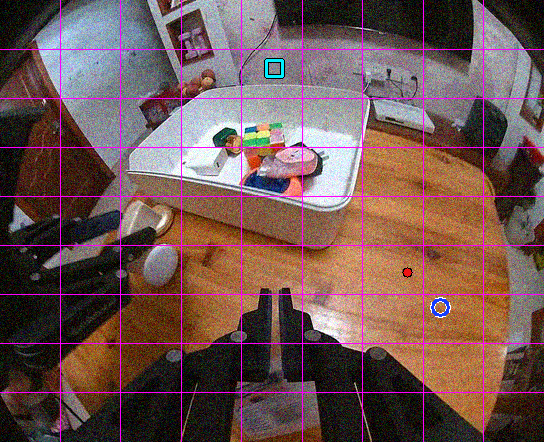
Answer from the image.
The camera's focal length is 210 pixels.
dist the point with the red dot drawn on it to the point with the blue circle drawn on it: 5.7 cm.
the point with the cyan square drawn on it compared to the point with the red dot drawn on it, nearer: The point with the red dot drawn on it.
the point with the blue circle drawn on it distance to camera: 16.5 cm.
